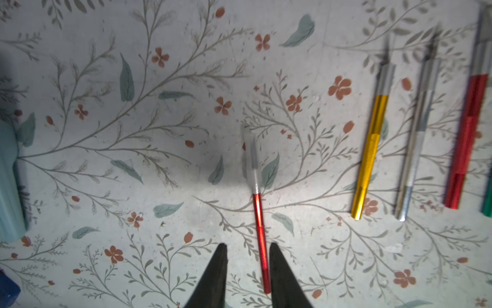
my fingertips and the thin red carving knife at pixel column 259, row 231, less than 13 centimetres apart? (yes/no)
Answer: Yes
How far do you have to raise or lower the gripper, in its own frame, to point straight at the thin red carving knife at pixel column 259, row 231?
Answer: Down by 3.7 centimetres
